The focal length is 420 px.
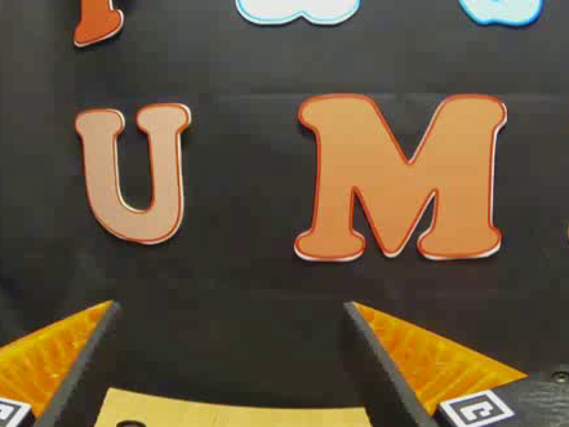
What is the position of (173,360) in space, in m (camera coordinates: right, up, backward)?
(-0.230, -0.383, -0.850)

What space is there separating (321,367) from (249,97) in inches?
23.65

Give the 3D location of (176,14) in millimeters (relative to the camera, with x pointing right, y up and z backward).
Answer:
(-221, 465, -743)

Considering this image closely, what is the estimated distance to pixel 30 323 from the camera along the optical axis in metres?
0.89

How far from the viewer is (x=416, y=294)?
68.2cm

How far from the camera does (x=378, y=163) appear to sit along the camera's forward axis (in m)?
0.68

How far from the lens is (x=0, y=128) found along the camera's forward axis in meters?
0.80

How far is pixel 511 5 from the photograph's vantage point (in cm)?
57.3

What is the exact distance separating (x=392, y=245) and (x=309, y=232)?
149 mm

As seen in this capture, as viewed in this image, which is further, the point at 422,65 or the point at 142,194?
the point at 142,194

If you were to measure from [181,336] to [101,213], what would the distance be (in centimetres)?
34.7

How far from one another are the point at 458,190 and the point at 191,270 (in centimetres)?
52.4

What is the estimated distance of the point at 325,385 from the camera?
2.490 feet

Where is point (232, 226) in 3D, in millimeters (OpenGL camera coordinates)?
(-96, -29, -772)

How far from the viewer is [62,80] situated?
0.81 meters

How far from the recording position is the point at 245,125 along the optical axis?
73.6 centimetres

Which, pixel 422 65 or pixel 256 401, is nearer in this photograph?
pixel 422 65

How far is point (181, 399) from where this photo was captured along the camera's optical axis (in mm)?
859

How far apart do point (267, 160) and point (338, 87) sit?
195mm

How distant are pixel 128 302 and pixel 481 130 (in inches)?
31.57

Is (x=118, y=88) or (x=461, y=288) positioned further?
(x=118, y=88)
